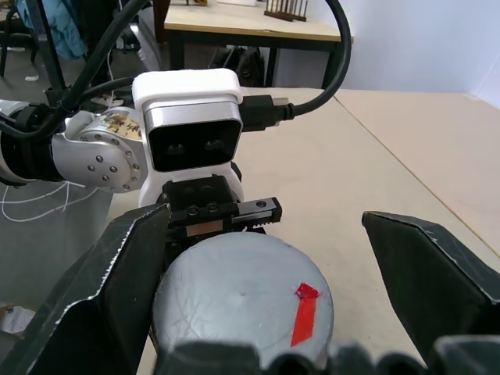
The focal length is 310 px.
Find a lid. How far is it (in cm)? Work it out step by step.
Position in the image: (241, 297)
Endpoints: (160, 283), (333, 310)
Span in the image = sqrt((333 - 160)^2 + (310 - 283)^2) = 175 px
Real span: about 4.4 cm
Depth = focal length * real span / span in the image = 310 * 4.4 / 175 = 7.8 cm
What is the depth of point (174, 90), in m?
0.123
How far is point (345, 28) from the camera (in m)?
0.158
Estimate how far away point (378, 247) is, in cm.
9.3
